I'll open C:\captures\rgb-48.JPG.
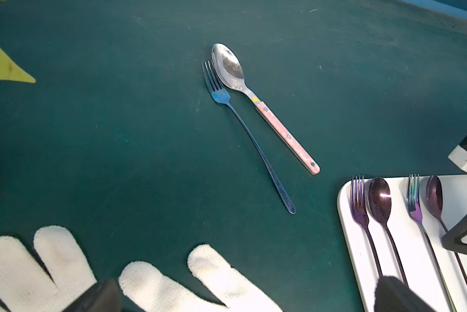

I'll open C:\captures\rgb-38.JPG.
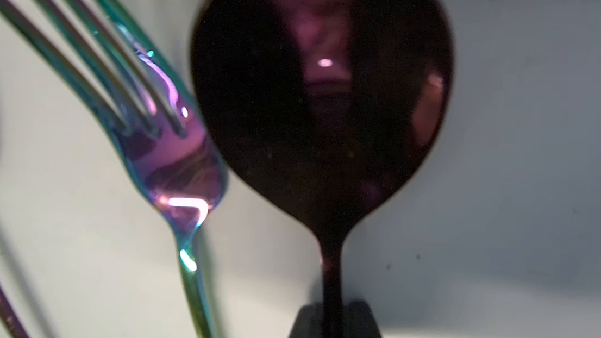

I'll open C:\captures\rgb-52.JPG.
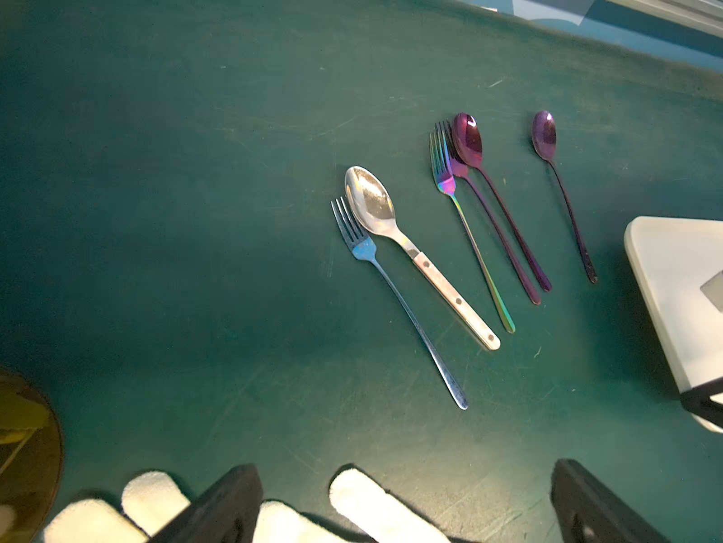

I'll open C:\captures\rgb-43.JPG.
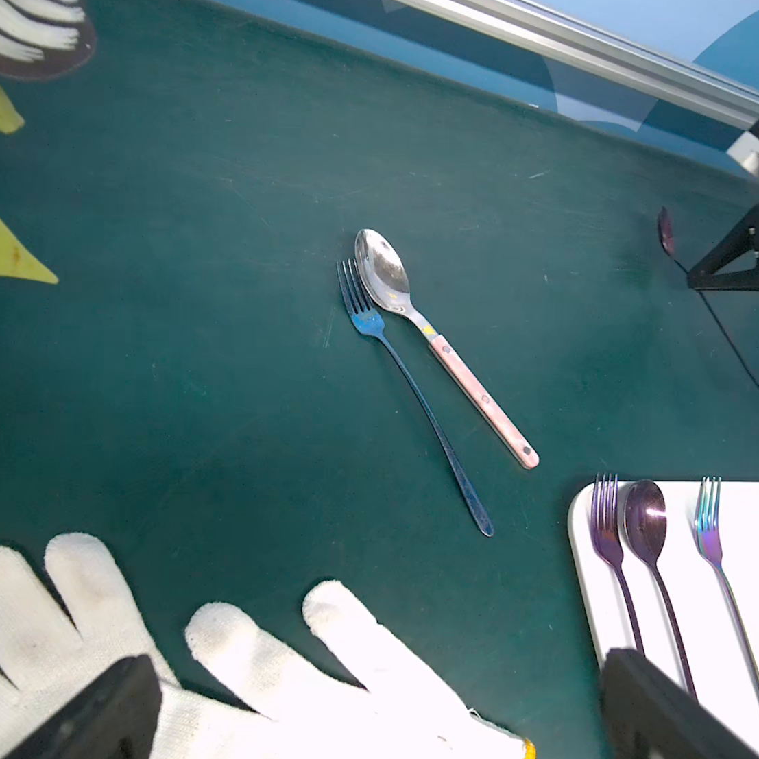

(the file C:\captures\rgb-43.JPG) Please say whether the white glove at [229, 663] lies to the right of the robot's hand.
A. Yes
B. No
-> B. No
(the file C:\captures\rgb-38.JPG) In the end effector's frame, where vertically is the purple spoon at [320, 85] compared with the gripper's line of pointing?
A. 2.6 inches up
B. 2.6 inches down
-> A. 2.6 inches up
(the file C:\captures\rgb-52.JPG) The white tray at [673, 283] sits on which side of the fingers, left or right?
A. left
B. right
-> B. right
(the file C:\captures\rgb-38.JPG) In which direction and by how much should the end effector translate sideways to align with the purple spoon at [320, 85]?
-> 0.2 inches to the left
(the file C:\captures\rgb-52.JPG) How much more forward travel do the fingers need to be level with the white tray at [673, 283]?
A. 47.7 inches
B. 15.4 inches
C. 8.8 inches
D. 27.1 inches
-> C. 8.8 inches
